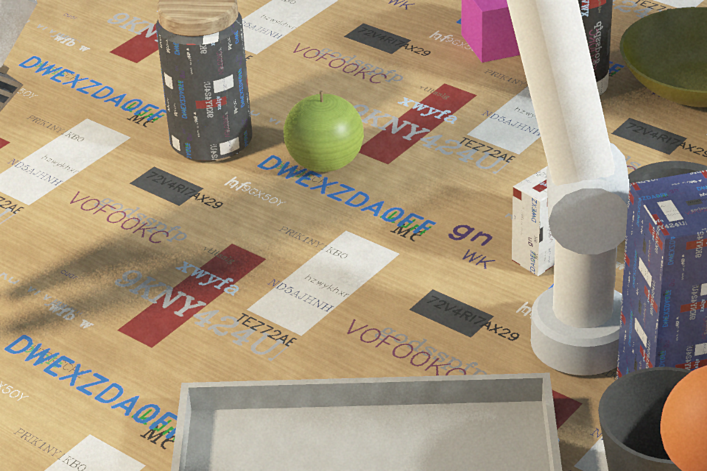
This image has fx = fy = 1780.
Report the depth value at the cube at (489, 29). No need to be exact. 5ft
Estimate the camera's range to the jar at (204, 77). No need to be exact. 5ft
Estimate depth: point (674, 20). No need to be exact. 5ft
